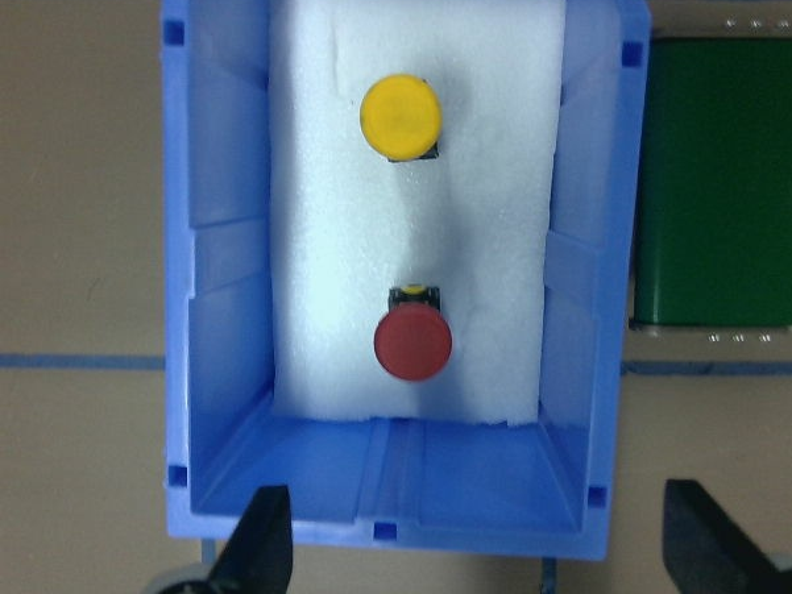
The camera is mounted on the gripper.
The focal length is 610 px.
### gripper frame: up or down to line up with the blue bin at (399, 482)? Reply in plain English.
For pointing at the blue bin at (399, 482), the required vertical shift in the gripper frame is down.

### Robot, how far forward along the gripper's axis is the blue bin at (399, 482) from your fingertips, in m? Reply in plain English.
Ignoring sideways offset, the blue bin at (399, 482) is ahead of the fingertips along the approach axis by 0.147 metres.

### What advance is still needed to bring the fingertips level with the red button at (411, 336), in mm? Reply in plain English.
Only counting the approach direction, the red button at (411, 336) is forward of the fingertip plane by 138 millimetres.

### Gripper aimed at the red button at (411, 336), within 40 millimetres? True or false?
true

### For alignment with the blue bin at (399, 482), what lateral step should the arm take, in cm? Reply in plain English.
Measured sideways from the fingers, the position of the blue bin at (399, 482) is 2.7 centimetres to the left.

